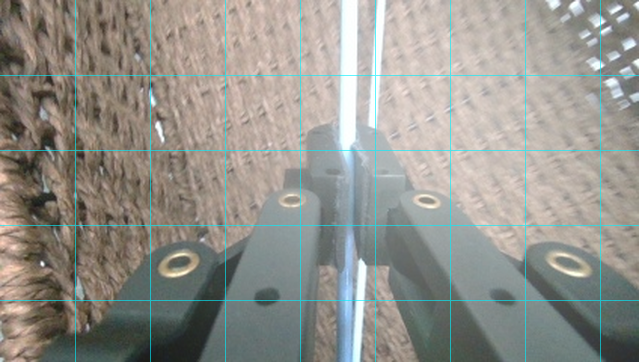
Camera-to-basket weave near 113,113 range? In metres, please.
0.139
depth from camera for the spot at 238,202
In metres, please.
0.183
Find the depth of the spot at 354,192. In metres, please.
0.099
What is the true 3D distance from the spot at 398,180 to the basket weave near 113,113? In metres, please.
0.124
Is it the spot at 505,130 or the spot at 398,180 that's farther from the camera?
spot at 505,130
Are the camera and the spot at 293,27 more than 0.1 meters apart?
Yep
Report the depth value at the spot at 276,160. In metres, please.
0.188
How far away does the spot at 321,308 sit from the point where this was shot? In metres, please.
0.171
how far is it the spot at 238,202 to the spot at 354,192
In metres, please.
0.102
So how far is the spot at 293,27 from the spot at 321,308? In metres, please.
0.169
